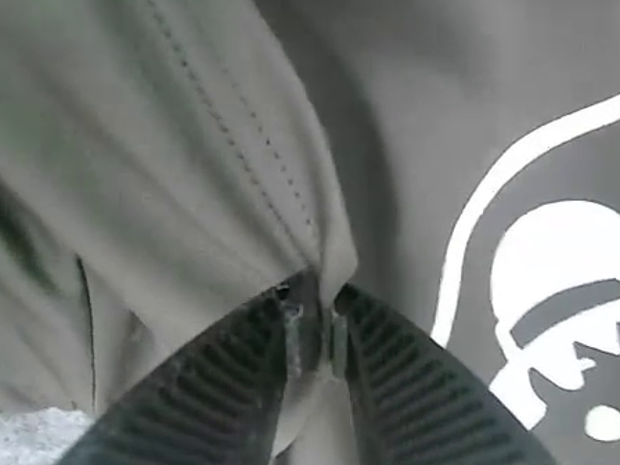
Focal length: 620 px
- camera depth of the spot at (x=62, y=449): 18 centimetres
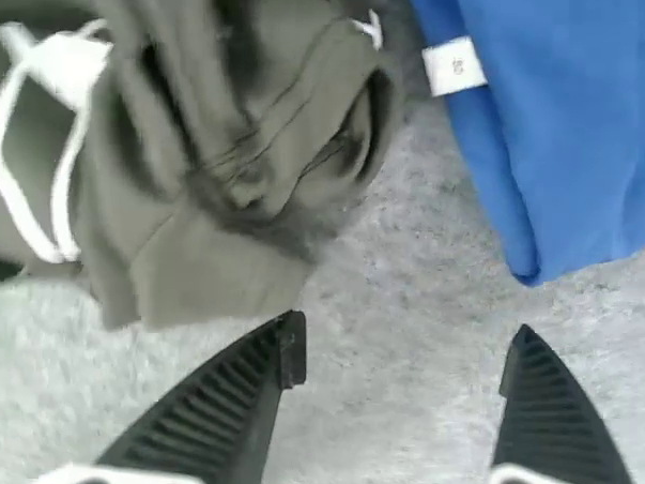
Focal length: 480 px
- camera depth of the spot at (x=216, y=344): 23 centimetres
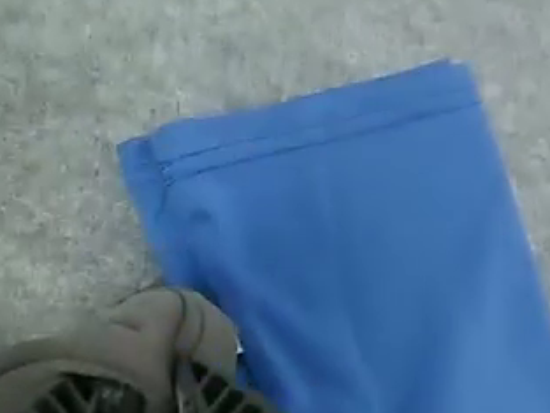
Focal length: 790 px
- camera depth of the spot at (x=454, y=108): 34 centimetres
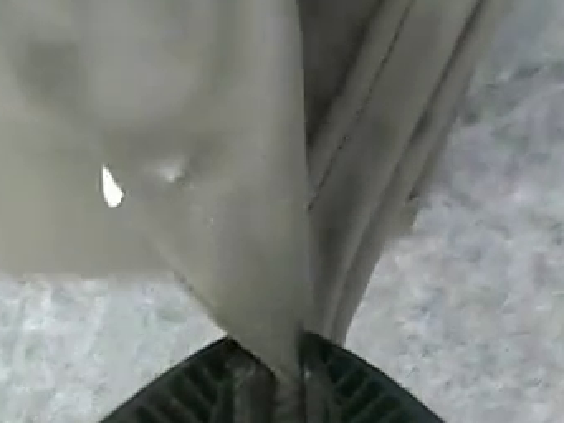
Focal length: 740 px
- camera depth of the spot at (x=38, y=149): 17 centimetres
